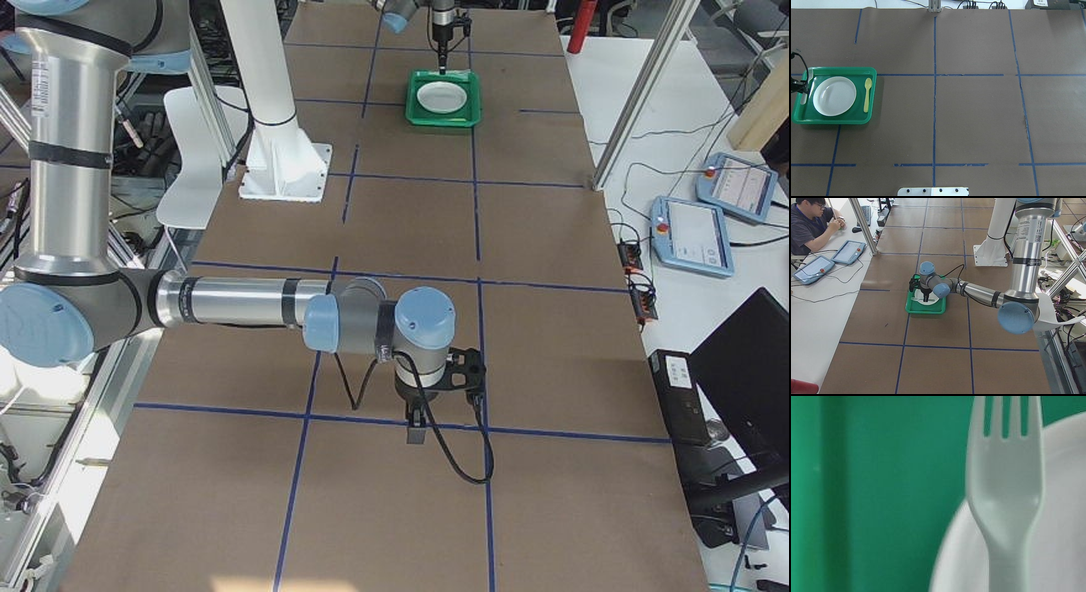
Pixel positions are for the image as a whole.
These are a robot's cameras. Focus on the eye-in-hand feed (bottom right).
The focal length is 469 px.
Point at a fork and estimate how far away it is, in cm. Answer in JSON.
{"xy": [1003, 491], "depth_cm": 15.2}
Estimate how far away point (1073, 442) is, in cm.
20.5
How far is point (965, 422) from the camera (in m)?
0.214
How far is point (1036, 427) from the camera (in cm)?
16.6
